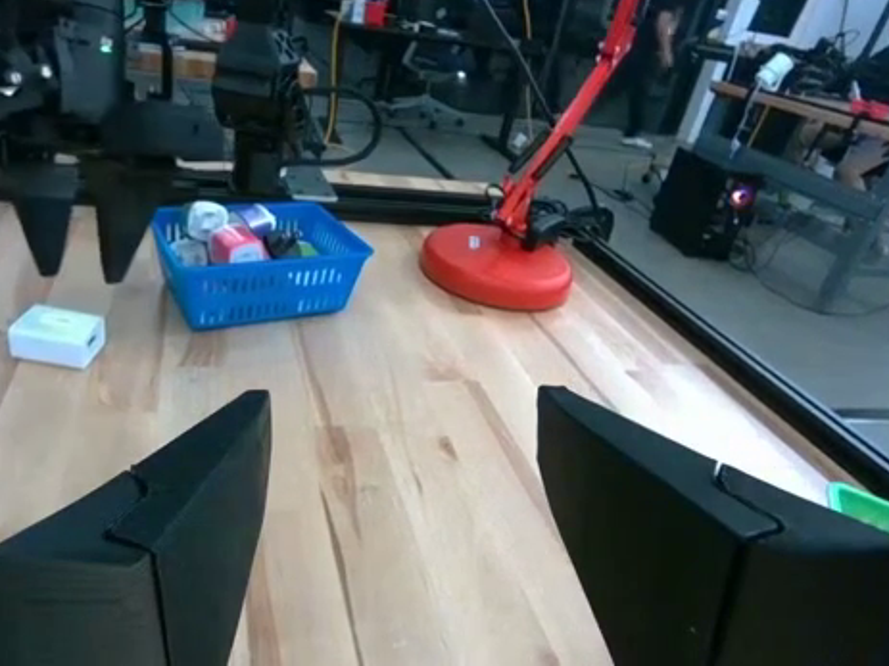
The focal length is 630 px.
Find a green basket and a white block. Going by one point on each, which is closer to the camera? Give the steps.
Green basket: at (845, 494), depth ≈ 30.4 cm
White block: at (56, 336), depth ≈ 38.8 cm
Depths: 30.4 < 38.8
Closer: green basket
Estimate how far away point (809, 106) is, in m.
2.954
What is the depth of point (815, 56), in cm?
323.1
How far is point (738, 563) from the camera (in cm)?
5.9
